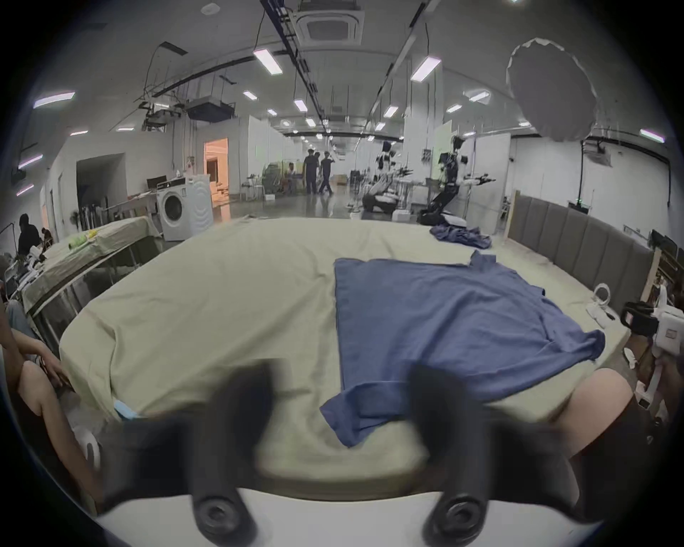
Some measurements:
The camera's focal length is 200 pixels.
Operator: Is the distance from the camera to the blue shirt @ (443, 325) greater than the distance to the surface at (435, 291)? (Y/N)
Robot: N
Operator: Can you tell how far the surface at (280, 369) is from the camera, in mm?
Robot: about 243 mm
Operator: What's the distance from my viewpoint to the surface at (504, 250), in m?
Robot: about 0.856 m
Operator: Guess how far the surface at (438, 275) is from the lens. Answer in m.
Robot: about 0.522 m
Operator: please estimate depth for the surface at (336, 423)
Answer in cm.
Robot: about 18.1 cm
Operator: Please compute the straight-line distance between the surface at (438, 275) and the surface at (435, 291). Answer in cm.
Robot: about 9.8 cm
